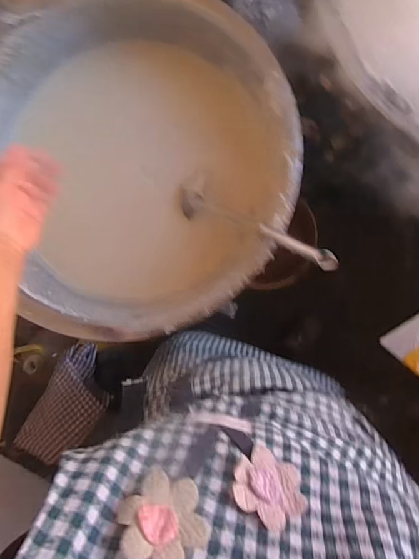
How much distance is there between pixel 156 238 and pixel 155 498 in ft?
1.934

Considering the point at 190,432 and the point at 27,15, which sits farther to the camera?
the point at 27,15

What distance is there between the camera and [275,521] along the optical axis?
20.8 cm

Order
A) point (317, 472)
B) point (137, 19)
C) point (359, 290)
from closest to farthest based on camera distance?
1. point (317, 472)
2. point (137, 19)
3. point (359, 290)

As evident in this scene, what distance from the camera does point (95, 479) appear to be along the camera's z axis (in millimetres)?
200

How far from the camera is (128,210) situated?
0.762 meters

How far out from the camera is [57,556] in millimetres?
165

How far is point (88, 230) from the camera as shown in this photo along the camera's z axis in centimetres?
76.8

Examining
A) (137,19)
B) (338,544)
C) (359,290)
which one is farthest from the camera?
(359,290)

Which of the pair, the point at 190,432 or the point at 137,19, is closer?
the point at 190,432

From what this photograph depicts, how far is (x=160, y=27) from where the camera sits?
602 mm

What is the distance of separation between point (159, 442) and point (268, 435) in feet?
0.227

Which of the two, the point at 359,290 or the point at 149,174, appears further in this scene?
the point at 359,290

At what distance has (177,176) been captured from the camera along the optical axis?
72.8 centimetres

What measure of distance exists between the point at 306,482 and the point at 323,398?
0.437 feet

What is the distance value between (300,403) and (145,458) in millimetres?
163

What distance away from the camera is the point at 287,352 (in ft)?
3.908

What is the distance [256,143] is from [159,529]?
0.543 metres

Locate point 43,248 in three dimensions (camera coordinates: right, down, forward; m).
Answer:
(-0.326, -0.064, 0.733)

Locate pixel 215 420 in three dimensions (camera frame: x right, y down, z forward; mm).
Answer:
(3, 90, 263)

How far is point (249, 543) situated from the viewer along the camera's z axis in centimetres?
19.8

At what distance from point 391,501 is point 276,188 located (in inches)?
16.47

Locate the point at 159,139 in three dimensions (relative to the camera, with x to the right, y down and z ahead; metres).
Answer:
(-0.098, -0.277, 0.726)
